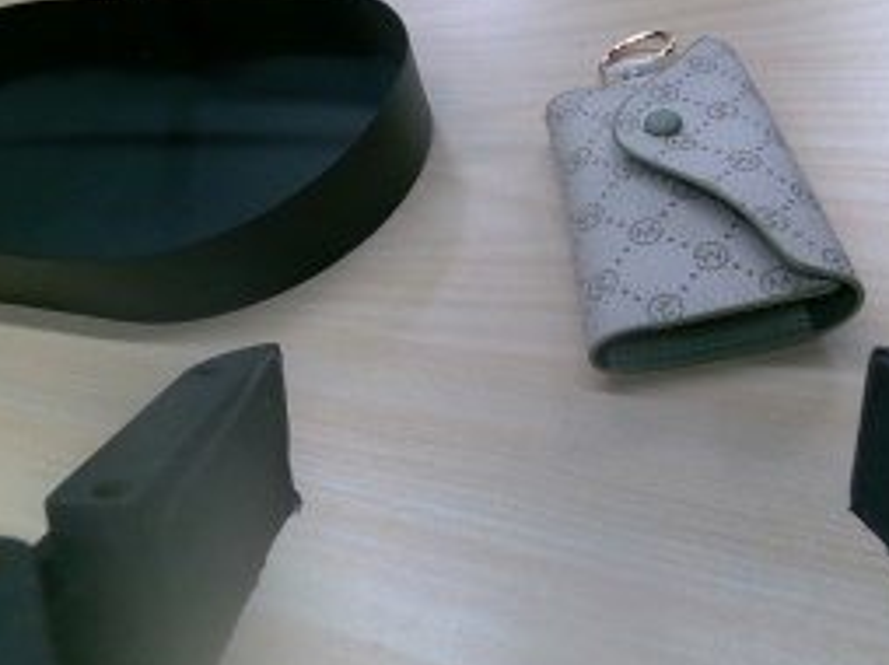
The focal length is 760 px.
**Question:** In the real world, how wide is the grey patterned key pouch in centimetres?
**Answer:** Best guess: 5.9 cm.

**Question:** Work out how far the grey patterned key pouch is from the camera's viewpoint. (in centimetres)
**Answer:** 18.1 cm, roughly.

